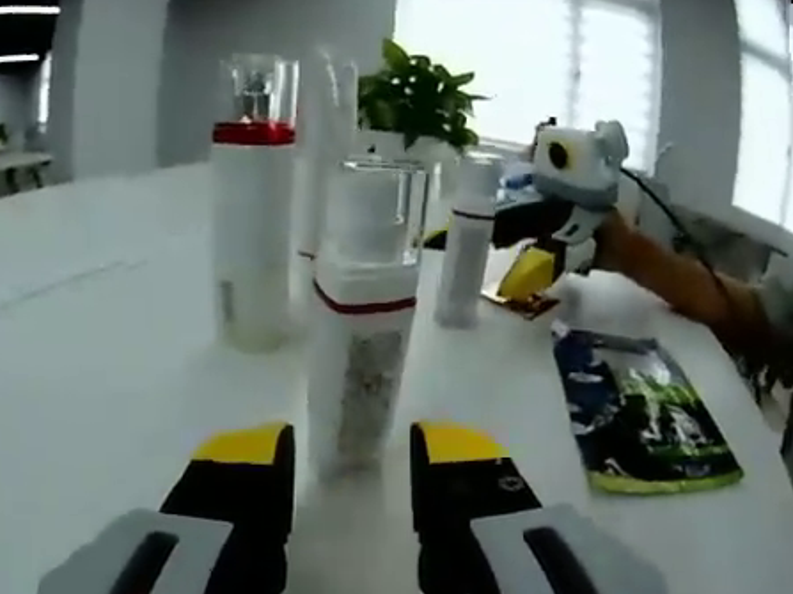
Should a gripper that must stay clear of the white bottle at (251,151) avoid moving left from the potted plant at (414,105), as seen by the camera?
yes
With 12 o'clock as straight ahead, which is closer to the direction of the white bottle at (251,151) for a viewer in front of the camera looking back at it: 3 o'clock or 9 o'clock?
3 o'clock
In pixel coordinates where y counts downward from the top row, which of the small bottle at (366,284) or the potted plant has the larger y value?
the small bottle
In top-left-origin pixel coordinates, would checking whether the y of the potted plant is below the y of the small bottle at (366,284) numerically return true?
yes
